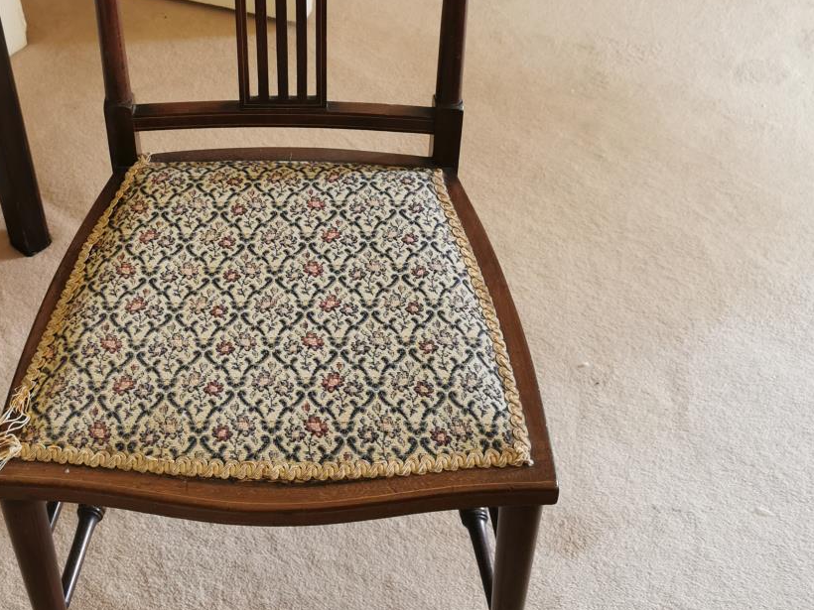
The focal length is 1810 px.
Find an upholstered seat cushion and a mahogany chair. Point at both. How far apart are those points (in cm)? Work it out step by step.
Upholstered seat cushion: at (273, 330), depth ≈ 140.4 cm
Mahogany chair: at (279, 245), depth ≈ 147.3 cm
Gap across the image ≈ 6.3 cm
Depth gap = 147.3 - 140.4 = 6.9 cm
Straight-line distance = sqrt(gap across the image^2 + depth gap^2) = sqrt(6.3^2 + 6.9^2) = 9.3 cm
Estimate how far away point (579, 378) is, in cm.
183.4
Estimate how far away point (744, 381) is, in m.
1.84
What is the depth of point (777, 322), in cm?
190.3
